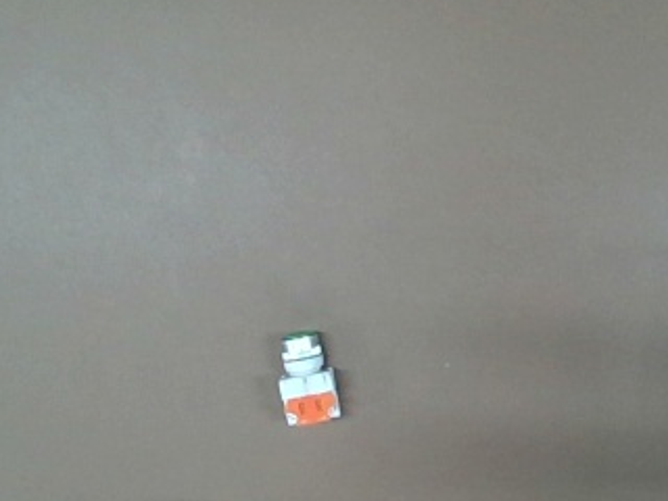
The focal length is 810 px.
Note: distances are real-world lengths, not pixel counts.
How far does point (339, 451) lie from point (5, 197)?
0.987 feet

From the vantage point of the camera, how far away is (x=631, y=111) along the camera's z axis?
0.578 metres

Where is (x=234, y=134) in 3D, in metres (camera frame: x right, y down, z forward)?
(-0.069, -0.081, 0.593)

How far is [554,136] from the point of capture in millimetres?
581

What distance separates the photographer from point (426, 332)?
0.586 metres

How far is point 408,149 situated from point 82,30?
244 millimetres

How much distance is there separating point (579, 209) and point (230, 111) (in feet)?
0.854

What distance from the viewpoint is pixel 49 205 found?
1.968ft

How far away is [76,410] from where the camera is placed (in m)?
0.600

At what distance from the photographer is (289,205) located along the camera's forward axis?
1.940 feet

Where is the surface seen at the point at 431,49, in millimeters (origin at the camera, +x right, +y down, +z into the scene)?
(70, -143, 585)

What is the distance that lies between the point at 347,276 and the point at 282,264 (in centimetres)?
4.7

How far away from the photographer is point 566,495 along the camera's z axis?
580mm

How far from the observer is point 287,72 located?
591mm

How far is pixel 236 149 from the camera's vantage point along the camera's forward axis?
593mm

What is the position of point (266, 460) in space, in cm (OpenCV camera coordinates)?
(-4.9, 15.5, 59.3)

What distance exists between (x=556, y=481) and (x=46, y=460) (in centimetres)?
37.5

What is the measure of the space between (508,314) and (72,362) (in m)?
0.319
